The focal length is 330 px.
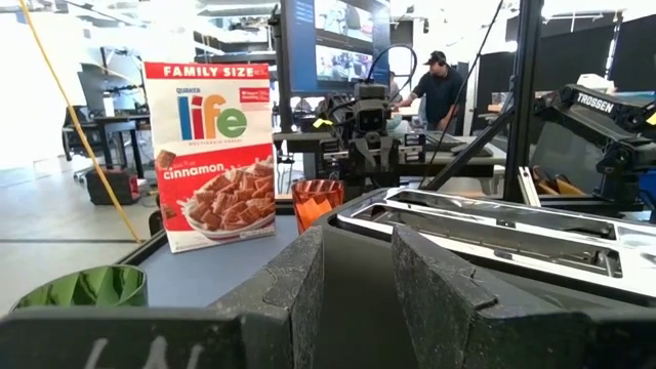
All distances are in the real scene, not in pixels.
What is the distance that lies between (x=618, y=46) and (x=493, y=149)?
2834 mm

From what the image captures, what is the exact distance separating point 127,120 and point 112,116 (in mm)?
178

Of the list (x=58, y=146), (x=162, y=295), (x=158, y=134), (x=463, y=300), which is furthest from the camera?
(x=58, y=146)

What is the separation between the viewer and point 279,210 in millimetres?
770

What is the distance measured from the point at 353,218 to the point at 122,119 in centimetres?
427.2

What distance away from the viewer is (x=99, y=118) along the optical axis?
11.836 feet

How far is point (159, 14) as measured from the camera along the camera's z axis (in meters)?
4.647

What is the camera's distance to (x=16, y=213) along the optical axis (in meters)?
3.399

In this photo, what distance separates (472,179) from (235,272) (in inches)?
30.40

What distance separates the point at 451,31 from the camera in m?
5.205

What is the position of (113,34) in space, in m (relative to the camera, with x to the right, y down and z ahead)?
(-3.025, -2.134, 4.558)

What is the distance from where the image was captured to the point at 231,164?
0.585 m

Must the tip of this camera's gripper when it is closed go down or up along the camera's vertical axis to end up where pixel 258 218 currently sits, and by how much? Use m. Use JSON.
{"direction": "down", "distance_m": 0.040}

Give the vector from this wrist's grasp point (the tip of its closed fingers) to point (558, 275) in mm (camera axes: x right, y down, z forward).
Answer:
(84, 17, 26)

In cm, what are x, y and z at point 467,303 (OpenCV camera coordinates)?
(2.5, 2.1, 6.0)

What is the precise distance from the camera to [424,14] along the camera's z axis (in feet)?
17.106

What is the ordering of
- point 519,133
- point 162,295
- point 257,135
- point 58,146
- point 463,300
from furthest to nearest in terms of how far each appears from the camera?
point 58,146
point 519,133
point 257,135
point 162,295
point 463,300

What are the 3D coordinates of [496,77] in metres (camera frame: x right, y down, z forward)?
(1.982, -1.321, 3.939)

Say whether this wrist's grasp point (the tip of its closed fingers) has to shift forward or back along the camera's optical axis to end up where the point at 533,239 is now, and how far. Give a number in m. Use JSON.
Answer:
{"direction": "forward", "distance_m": 0.062}

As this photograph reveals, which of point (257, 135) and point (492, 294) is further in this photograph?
point (257, 135)

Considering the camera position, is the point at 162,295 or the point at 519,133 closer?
the point at 162,295

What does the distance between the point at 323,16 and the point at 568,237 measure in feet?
3.581

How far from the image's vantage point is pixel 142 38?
15.414 feet

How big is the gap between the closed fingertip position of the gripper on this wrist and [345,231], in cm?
9.4

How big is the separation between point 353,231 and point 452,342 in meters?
0.141

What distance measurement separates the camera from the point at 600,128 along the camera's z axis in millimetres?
722

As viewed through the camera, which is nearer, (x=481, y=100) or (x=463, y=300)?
(x=463, y=300)
